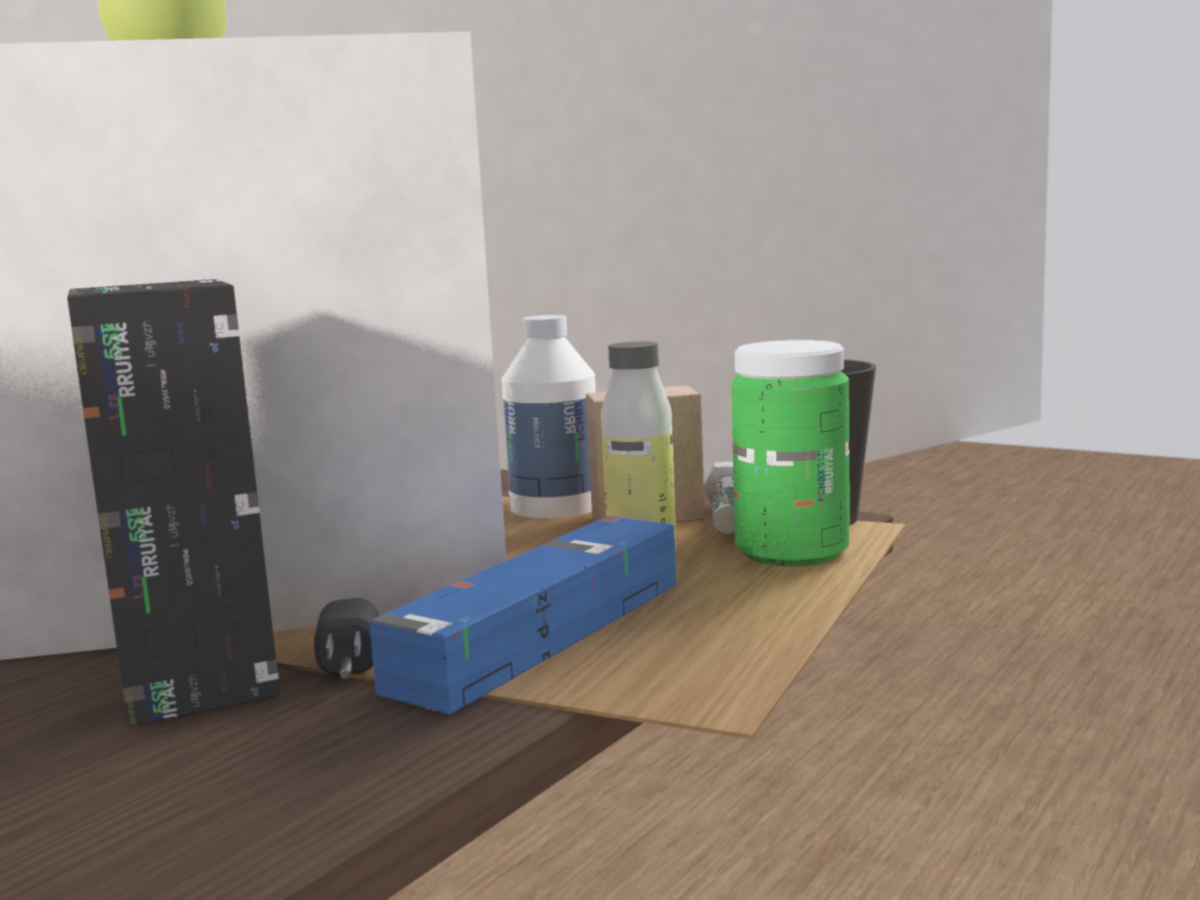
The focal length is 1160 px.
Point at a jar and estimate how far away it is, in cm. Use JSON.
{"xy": [791, 452], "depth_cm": 66.6}
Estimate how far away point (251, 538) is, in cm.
51.7
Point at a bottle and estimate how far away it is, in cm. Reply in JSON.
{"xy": [637, 437], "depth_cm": 68.5}
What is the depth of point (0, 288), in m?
0.565
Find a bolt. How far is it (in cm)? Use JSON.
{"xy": [721, 495], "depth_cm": 76.2}
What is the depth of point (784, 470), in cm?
66.8
